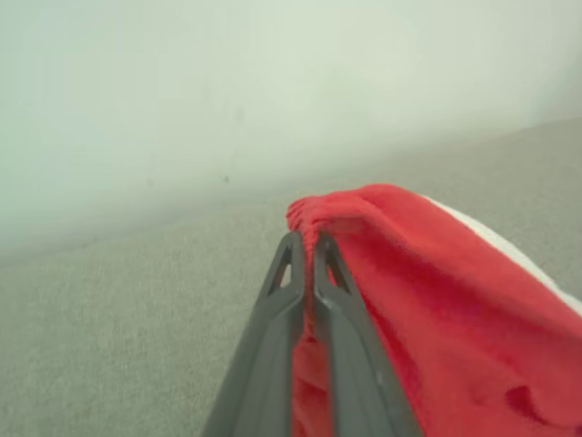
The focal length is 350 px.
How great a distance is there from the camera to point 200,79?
0.359m

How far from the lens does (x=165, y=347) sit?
20.5 centimetres

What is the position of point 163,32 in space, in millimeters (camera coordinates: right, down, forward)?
(-117, -171, 318)

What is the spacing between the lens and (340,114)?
0.459 metres

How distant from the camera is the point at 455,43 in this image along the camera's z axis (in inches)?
17.88

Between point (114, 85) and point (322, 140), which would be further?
point (322, 140)

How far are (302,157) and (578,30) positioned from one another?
0.497 m

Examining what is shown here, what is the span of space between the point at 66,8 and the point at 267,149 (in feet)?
0.805

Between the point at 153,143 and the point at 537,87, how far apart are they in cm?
63.3

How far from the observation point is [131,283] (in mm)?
241

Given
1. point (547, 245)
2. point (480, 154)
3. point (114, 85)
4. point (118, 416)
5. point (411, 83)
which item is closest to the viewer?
point (118, 416)

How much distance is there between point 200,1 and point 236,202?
0.250 metres

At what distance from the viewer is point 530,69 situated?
544mm

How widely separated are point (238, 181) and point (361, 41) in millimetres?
228

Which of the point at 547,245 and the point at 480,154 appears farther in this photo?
the point at 480,154

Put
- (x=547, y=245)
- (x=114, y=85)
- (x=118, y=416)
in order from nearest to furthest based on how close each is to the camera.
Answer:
(x=118, y=416) < (x=547, y=245) < (x=114, y=85)

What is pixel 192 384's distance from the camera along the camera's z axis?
0.189 m

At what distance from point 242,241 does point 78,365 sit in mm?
135

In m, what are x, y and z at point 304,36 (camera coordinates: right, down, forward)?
(0.015, -0.196, 0.371)

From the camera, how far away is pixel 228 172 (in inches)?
17.74

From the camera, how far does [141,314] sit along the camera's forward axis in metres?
0.222

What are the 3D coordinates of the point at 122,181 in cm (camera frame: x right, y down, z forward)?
(-19.6, -4.3, 40.0)

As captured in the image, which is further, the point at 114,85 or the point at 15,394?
the point at 114,85
